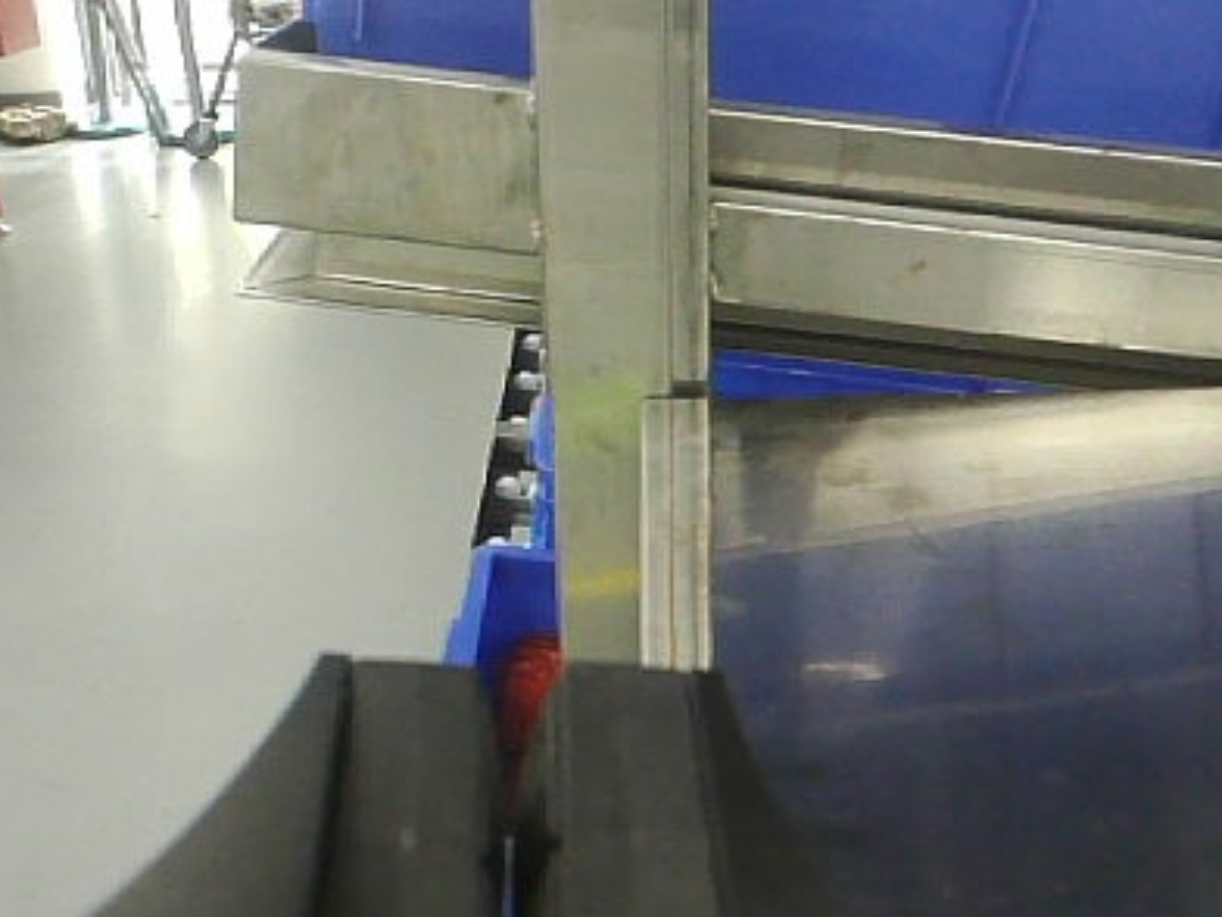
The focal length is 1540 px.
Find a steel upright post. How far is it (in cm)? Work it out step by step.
Pixel: (618, 191)
Edge pixels: (539, 210), (707, 210)
Size in pixels = 707 - 539 = 168 px
Actual size ≈ 6.2 cm
Depth = focal length × actual size / size in pixels = 1540 × 6.2 / 168 = 56.8 cm
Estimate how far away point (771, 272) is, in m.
0.588
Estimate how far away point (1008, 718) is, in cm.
36.5
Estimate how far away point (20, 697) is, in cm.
195.7
